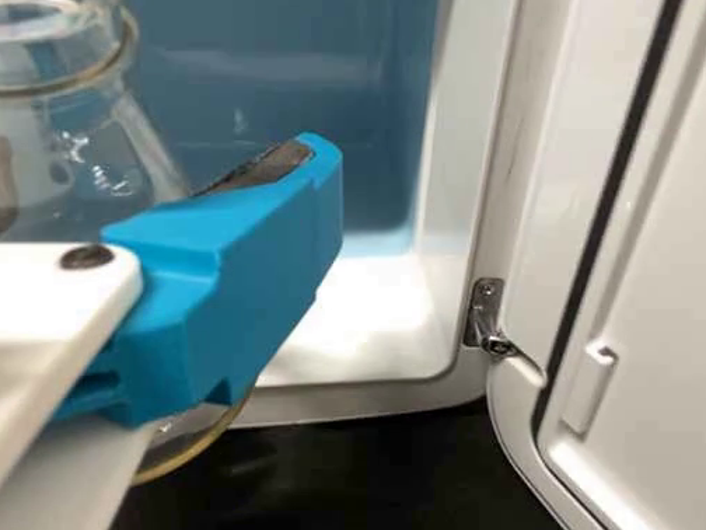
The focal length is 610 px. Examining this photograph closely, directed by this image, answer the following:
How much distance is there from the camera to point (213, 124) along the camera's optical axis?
1.315 feet

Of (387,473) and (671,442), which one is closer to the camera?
(671,442)

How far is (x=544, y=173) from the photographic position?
185mm

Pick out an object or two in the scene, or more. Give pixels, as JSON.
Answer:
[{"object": "flask", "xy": [39, 110]}]

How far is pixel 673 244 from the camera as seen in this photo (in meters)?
0.156

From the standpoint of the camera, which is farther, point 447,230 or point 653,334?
point 447,230

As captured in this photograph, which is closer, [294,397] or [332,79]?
[294,397]

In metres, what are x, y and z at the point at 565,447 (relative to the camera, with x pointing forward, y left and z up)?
(0.215, -0.076, -0.065)

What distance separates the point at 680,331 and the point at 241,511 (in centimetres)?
17.0

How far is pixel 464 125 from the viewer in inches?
8.63

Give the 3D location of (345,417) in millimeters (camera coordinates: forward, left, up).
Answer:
(268, 3, -67)

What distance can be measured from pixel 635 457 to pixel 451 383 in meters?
0.084

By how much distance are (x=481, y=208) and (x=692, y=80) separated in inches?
3.14

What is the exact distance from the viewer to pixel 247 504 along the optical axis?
0.241 metres

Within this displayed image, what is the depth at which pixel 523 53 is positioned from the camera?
176mm

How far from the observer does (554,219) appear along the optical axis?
7.32 inches

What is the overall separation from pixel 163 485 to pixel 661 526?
181 millimetres

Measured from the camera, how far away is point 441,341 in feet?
0.853
